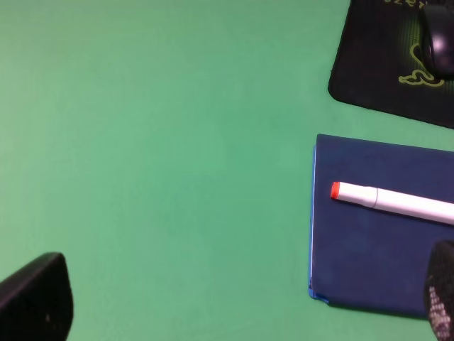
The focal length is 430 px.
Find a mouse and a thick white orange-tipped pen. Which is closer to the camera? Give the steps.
Mouse: pixel (435, 17), depth: about 49.5 cm
Thick white orange-tipped pen: pixel (376, 198), depth: about 37.7 cm
Depths: 37.7 < 49.5
Answer: thick white orange-tipped pen
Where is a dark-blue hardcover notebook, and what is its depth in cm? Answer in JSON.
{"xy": [369, 256], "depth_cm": 36.4}
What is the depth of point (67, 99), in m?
0.46
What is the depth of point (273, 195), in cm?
40.1
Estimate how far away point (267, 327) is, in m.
0.34
